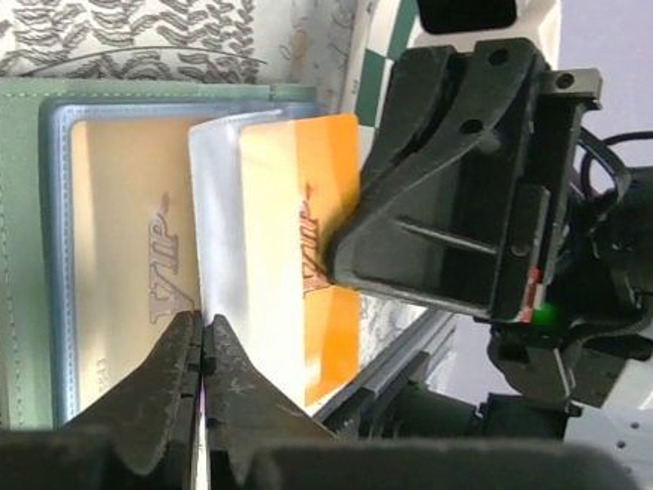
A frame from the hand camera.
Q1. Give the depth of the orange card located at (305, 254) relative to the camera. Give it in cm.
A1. 18.4 cm.

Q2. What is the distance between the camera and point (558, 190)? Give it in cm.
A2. 25.1 cm.

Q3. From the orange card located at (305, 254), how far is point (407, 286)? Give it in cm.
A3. 5.2 cm.

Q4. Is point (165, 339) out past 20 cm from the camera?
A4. No.

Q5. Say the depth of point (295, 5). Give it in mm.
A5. 242 mm.

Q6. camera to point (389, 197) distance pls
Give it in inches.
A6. 8.1 in.

